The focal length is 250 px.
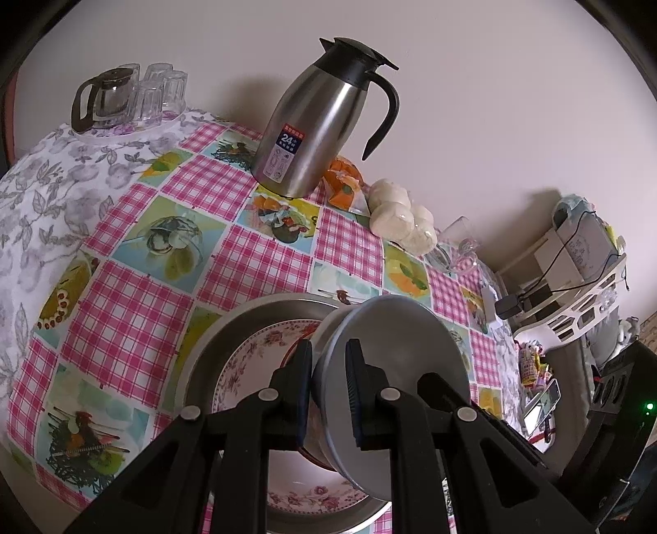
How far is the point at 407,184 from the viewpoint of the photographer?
0.576 m

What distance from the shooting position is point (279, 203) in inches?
15.07

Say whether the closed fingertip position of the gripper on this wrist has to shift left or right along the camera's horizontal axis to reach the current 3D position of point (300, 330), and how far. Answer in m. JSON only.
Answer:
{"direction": "left", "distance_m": 0.025}

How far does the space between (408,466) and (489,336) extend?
0.600 m

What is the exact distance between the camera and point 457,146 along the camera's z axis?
47.9 cm

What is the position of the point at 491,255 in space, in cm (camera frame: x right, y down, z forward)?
(56.2, -9.1, 72.8)

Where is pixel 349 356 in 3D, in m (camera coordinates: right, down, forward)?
(0.010, 0.033, 0.107)

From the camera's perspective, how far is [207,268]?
26.7 cm

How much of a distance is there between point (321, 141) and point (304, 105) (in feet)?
0.205

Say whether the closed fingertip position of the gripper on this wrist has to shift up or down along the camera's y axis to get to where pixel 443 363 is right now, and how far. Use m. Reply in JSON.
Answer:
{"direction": "down", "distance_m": 0.020}

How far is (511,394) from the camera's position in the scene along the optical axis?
17.73 inches

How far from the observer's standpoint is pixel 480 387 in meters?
0.399

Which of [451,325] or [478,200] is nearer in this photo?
[451,325]

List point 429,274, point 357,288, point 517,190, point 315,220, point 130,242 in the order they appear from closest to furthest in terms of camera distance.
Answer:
point 130,242 < point 357,288 < point 315,220 < point 429,274 < point 517,190

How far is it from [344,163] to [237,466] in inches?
20.15

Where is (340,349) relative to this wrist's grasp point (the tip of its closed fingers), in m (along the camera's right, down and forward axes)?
(0.007, 0.003, 0.006)

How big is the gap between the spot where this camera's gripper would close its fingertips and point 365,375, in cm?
4.2

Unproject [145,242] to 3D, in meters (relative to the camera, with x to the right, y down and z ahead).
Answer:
(-0.214, -0.047, 0.238)

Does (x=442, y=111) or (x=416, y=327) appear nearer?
(x=416, y=327)

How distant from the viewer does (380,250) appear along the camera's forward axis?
0.442m

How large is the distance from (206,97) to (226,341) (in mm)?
553

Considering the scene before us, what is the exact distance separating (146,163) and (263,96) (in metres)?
0.293

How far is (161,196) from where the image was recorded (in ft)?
0.905

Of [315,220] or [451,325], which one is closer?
[315,220]

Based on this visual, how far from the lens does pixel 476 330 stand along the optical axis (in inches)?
19.20

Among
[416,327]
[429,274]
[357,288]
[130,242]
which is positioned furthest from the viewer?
[429,274]

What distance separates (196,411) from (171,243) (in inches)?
10.03
